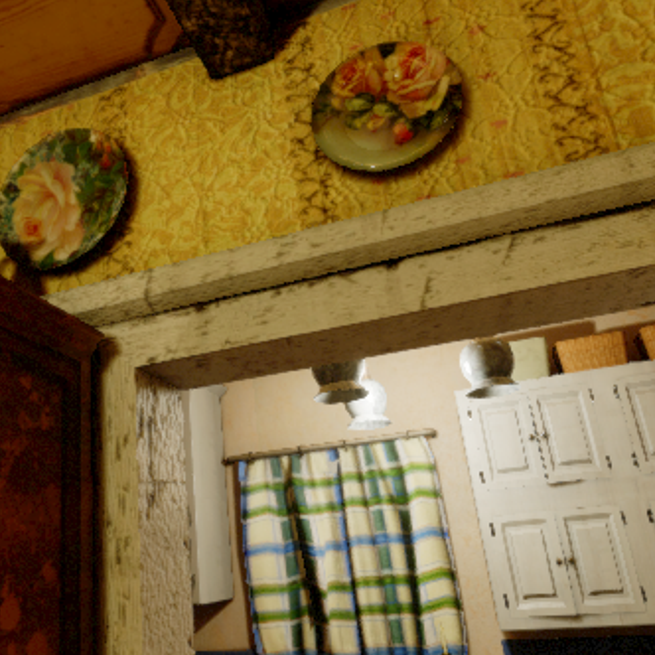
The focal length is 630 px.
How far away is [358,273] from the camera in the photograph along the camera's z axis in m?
1.22

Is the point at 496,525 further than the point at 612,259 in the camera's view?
Yes

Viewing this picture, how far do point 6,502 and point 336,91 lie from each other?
1029 millimetres

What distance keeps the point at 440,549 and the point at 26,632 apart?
9.22 ft

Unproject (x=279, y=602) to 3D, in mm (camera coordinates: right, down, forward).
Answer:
(-295, 1586, 3546)

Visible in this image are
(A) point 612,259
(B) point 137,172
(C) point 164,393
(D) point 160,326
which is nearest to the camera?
(A) point 612,259

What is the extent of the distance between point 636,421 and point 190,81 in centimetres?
254

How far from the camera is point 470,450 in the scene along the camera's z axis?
10.5ft

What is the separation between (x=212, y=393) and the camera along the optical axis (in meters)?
3.94

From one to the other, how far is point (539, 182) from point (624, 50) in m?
0.34

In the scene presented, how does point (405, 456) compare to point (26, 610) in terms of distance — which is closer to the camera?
point (26, 610)

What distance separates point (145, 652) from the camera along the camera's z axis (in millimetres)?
1082

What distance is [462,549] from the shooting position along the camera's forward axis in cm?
349

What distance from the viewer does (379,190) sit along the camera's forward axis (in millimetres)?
1303

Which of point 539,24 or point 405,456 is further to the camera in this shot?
point 405,456

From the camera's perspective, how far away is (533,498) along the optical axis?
3.07m

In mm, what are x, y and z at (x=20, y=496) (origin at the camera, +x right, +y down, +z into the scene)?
(-510, 280, 970)

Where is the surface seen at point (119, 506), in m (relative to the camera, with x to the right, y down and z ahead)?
(-0.41, 0.35, 1.17)

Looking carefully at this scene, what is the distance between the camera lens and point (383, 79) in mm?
1369

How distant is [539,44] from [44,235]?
1138 mm

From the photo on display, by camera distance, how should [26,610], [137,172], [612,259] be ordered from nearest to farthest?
[26,610] → [612,259] → [137,172]

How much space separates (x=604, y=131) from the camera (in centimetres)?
124

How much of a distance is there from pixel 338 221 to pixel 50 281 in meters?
0.71
